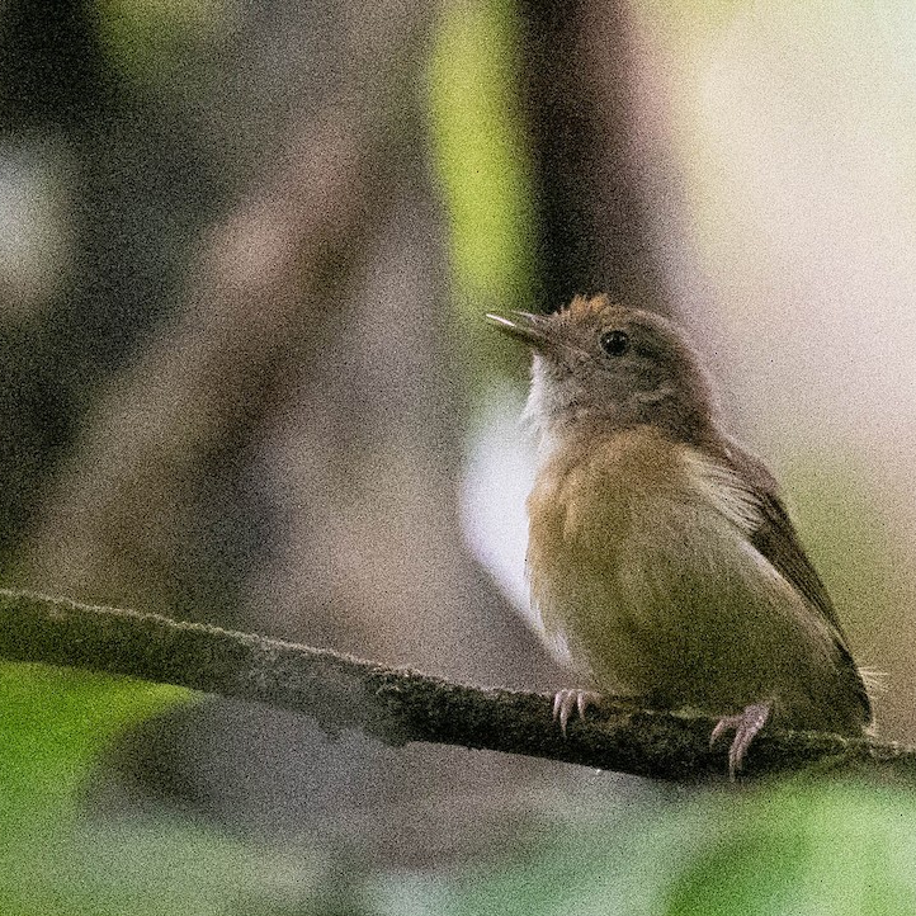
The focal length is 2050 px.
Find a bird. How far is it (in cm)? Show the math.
Pixel: (667, 537)
Edges: (536, 314), (773, 725)
Span in pixels = √((773 - 536)² + (725 - 314)²) = 474 px
Physical span ≈ 8.2 cm
Distance = focal length × physical span / span in pixels = 2050 × 8.2 / 474 = 35.5 cm
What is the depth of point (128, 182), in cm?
31.6
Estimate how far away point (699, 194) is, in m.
0.320
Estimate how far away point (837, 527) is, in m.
0.318
